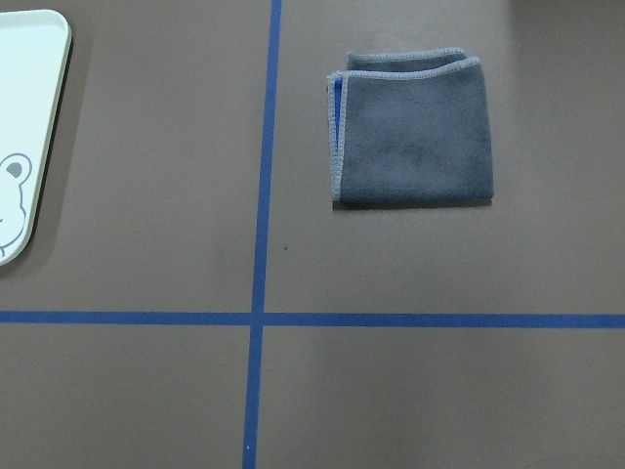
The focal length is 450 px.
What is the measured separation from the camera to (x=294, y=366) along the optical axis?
34.2 centimetres

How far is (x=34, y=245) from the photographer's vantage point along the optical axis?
1.307 ft

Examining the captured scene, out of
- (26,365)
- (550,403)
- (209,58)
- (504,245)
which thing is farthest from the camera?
(209,58)

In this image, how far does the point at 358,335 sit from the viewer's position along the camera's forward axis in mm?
342

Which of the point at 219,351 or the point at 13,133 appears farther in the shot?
the point at 13,133

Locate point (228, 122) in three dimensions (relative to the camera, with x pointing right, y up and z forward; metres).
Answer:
(-0.077, 0.099, 0.405)

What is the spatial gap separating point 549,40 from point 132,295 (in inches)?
16.26

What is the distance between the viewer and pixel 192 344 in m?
0.357

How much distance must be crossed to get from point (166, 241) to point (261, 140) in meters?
0.119

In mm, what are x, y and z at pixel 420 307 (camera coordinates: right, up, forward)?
(81, -56, 341)

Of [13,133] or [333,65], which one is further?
[13,133]

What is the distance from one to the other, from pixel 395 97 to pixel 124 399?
326 millimetres

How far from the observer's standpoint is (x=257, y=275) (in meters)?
0.364

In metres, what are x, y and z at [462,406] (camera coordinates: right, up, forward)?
(0.105, -0.123, 0.320)

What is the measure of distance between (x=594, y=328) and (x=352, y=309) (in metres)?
0.173

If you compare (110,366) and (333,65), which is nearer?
(110,366)

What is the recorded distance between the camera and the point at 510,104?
1.228ft

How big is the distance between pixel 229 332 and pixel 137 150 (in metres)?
0.187

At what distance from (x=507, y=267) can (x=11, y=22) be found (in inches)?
21.20

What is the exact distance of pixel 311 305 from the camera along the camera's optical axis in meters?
0.352

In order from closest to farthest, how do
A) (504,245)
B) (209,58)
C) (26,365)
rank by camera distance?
1. (504,245)
2. (26,365)
3. (209,58)

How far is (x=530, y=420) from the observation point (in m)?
0.311

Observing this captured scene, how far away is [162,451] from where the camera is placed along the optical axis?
1.109 feet
